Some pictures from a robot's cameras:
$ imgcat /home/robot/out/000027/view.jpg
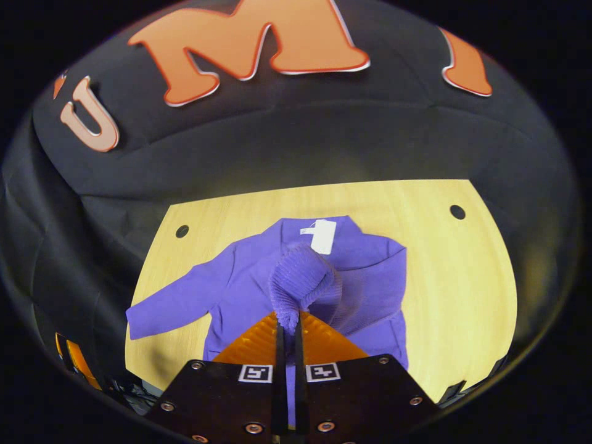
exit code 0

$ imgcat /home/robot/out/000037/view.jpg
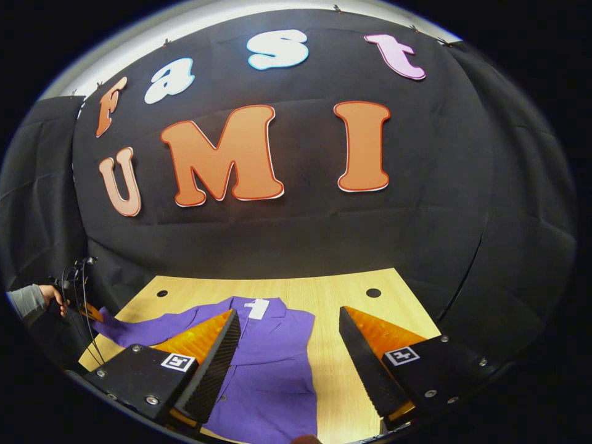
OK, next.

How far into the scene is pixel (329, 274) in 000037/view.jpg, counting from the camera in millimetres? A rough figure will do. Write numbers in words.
seven hundred forty-nine millimetres
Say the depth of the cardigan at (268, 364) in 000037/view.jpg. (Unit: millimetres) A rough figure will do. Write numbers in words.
three hundred fifty-five millimetres
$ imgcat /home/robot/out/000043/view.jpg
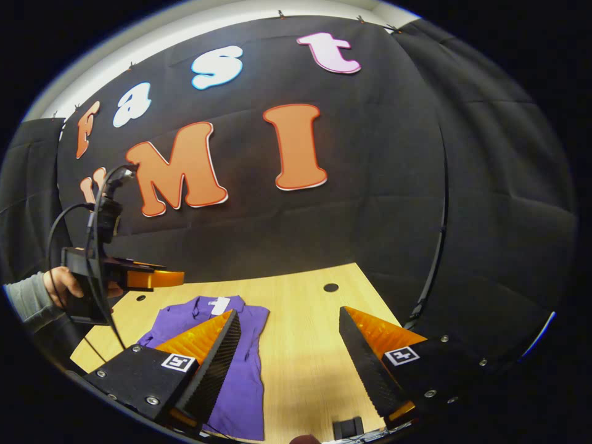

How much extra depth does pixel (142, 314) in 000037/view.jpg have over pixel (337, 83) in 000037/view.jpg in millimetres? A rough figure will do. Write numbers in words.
eighty-nine millimetres
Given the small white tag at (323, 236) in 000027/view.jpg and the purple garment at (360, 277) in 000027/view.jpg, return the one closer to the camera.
the purple garment
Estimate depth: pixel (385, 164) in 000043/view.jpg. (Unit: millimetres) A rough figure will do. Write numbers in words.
six hundred eleven millimetres
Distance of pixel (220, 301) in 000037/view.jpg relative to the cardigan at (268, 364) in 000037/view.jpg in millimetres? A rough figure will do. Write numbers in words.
three hundred thirty-seven millimetres
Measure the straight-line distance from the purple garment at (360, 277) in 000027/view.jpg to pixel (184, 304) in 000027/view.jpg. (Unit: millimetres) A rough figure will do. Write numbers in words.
four hundred twenty-four millimetres
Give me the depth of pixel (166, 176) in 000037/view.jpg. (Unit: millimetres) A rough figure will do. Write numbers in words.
five hundred thirty-two millimetres
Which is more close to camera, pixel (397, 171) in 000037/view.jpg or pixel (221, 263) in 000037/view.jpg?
pixel (397, 171) in 000037/view.jpg
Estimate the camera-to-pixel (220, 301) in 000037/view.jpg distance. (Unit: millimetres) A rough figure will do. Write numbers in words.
six hundred thirteen millimetres
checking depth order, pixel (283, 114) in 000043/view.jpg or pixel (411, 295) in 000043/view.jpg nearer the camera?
pixel (283, 114) in 000043/view.jpg
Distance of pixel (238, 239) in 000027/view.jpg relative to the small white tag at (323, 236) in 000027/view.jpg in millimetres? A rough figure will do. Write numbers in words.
two hundred twenty-five millimetres
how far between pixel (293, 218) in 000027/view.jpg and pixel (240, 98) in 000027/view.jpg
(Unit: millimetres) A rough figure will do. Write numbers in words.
three hundred forty-nine millimetres
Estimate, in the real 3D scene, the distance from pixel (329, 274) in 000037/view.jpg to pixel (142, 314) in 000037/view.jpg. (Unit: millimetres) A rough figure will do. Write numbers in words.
seven hundred sixty-nine millimetres
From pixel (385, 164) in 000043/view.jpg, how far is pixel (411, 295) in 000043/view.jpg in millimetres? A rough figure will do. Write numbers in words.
seven hundred thirty-seven millimetres
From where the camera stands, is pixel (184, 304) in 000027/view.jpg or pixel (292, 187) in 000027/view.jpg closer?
pixel (184, 304) in 000027/view.jpg
